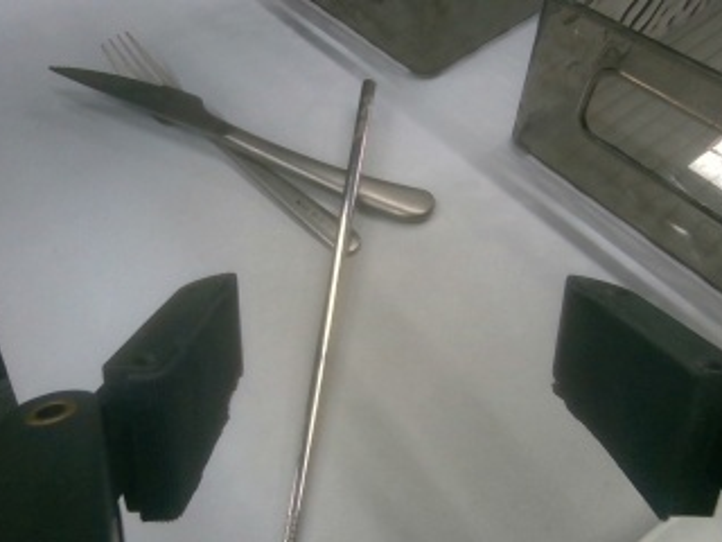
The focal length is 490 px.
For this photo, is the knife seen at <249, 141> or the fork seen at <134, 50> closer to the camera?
Closer: the knife

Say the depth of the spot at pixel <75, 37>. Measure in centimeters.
31.8 cm or so.

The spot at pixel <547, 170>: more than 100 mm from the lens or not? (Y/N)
Y

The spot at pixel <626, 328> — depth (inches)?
The spot at pixel <626, 328> sits about 3.2 in away.

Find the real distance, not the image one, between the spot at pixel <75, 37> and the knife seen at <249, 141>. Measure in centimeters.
Approximately 17.8 cm.

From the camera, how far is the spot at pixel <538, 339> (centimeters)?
Its depth is about 18.9 cm.

